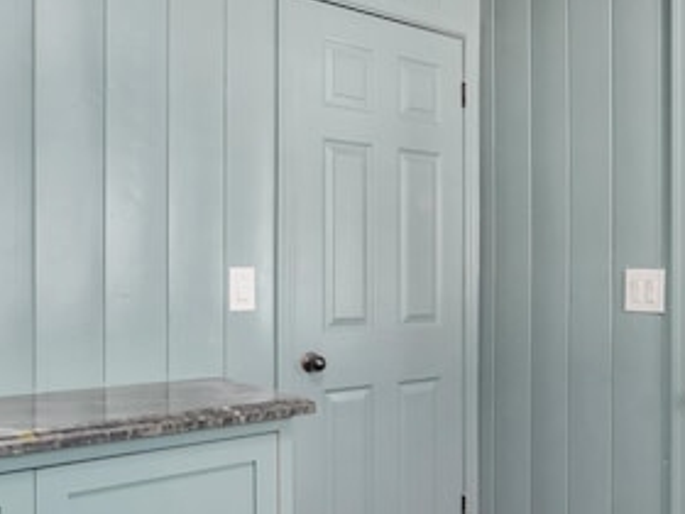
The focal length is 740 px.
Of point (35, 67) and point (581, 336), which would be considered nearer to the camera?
point (35, 67)

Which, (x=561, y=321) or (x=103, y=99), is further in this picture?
(x=561, y=321)

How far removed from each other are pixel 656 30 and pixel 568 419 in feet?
4.07

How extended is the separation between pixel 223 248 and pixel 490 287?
1039 millimetres

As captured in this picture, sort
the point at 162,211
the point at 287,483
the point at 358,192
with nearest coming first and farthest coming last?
1. the point at 287,483
2. the point at 162,211
3. the point at 358,192

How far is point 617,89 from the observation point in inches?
88.1

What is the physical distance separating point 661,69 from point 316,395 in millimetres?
1440

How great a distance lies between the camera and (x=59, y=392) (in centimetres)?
189

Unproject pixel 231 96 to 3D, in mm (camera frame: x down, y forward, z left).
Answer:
(-468, 2201, 321)

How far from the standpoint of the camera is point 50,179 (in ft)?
6.24

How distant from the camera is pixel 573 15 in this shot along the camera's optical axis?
7.83 feet

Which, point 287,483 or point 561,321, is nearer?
point 287,483

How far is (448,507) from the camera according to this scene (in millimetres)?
2657

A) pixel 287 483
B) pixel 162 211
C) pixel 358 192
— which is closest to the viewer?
pixel 287 483

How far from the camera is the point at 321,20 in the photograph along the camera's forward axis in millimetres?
2384

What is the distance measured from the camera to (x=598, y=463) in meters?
2.28

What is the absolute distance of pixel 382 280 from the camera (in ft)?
8.23

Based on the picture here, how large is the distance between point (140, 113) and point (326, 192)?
628 mm

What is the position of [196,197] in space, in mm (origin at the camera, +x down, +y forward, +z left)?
(-168, 2129, 408)

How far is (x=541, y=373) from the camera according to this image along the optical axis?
2482 mm

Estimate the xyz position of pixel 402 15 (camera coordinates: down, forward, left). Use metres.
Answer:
(-0.83, 2.55, -0.21)

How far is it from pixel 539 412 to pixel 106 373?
142 cm

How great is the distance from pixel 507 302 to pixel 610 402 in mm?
534
